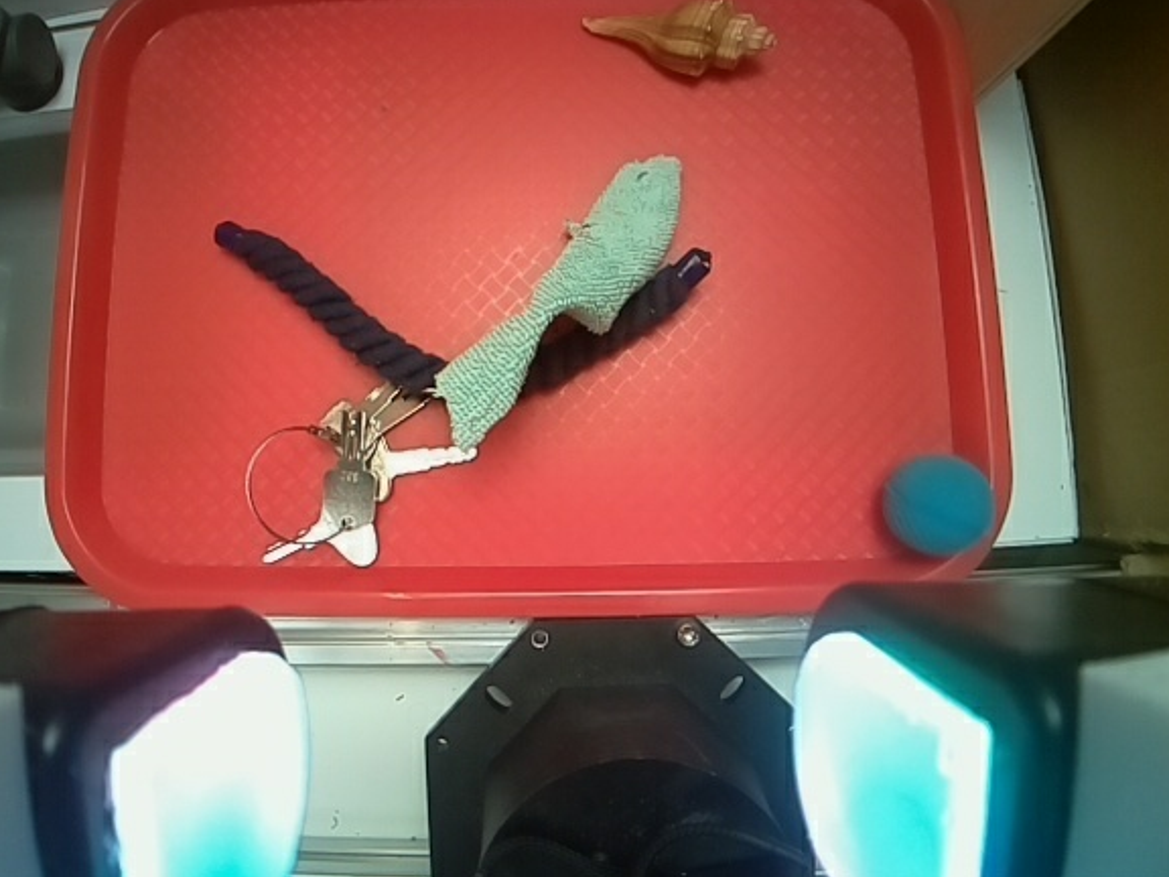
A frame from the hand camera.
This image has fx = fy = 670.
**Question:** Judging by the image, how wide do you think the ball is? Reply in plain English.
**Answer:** The ball has a width of 42 mm.

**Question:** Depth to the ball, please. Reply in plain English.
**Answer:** The z-distance from the camera to the ball is 259 mm.

